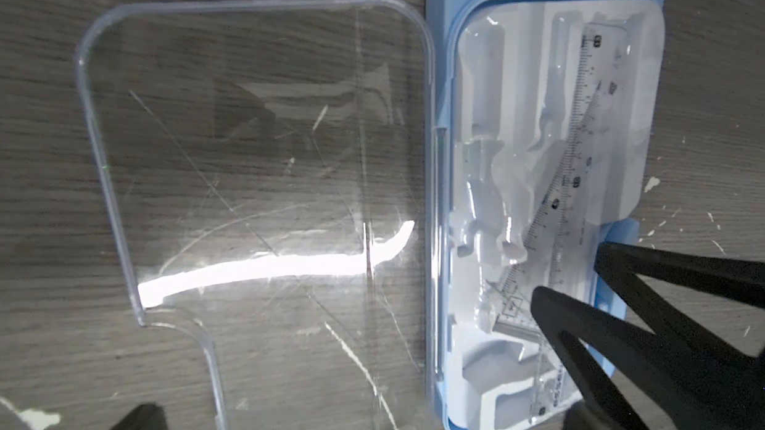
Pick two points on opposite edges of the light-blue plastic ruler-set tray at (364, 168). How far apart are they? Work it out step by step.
True size ≈ 20.2 cm
Edges: (123, 274), (645, 155)
Size in pixels = sqrt((645 - 123)^2 + (274 - 155)^2) = 535 px
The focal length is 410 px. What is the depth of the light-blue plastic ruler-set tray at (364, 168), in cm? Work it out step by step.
Depth = focal length * true size / size in pixels = 410 * 20.2 / 535 = 15.5 cm
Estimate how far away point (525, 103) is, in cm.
14.6
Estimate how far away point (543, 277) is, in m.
0.175
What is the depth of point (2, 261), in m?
0.117
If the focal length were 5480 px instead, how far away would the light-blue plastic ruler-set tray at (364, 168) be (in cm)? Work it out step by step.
Depth = focal length * true size / size in pixels = 5480 * 20.2 / 535 = 206.9 cm
